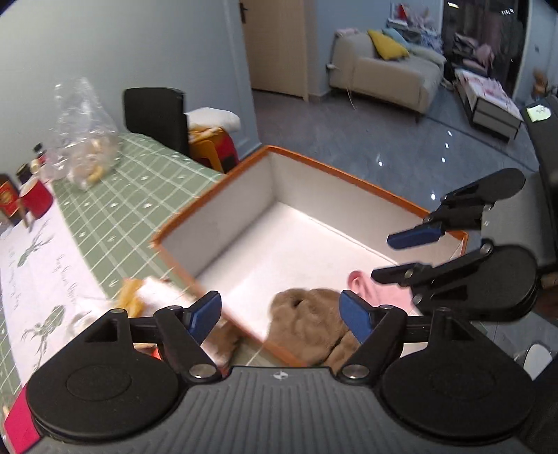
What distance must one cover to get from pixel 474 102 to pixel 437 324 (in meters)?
2.767

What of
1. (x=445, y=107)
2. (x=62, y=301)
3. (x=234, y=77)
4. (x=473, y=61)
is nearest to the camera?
(x=62, y=301)

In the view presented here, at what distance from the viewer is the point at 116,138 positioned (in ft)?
1.852

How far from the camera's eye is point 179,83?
1007 mm

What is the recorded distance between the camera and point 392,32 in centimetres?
235.1

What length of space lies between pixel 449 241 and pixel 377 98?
2.298 m

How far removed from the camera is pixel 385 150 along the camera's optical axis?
1.727m

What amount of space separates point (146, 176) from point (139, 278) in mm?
275

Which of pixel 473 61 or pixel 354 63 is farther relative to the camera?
pixel 473 61

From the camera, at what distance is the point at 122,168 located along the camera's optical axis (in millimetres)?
572

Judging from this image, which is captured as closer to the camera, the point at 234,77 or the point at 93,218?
the point at 93,218

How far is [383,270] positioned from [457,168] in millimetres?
1918

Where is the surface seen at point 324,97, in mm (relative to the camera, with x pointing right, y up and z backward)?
(423, 1315, -2264)

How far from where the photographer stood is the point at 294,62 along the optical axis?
81.99 inches

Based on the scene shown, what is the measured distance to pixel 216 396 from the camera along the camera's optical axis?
48 millimetres

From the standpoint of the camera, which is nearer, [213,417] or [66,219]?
[213,417]

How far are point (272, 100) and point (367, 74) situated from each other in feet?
3.183

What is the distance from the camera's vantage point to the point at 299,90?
2299mm

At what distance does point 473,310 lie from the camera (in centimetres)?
10.8

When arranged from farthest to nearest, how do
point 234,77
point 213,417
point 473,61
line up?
1. point 473,61
2. point 234,77
3. point 213,417

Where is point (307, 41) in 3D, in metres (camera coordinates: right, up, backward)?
(0.234, 1.685, -1.840)

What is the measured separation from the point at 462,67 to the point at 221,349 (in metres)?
4.558

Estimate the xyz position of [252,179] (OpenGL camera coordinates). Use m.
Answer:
(-0.040, 0.077, -0.367)
